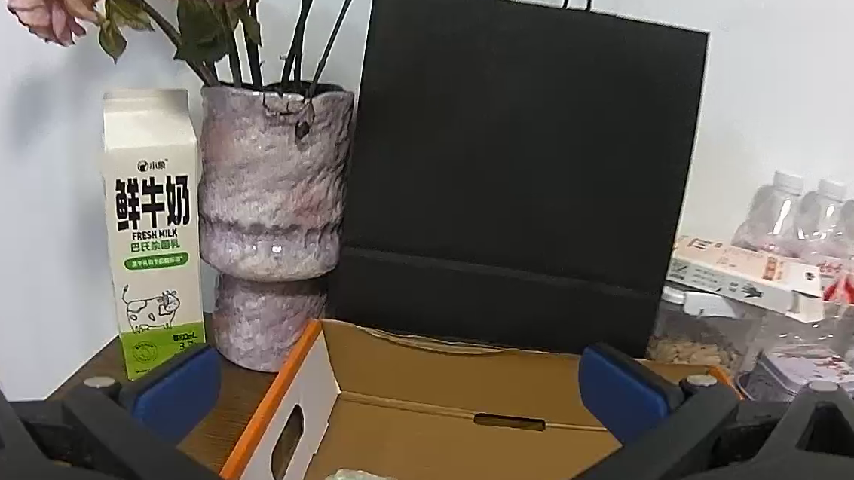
Is the white bottle cap located at <786, 181>'s pixel x-coordinate greater than half the image width?
A) no
B) yes
B) yes
A hand reaching in from which edge of the photo is more likely to knock the white bottle cap located at <786, 181>, left or right?
A) right
B) left
A) right
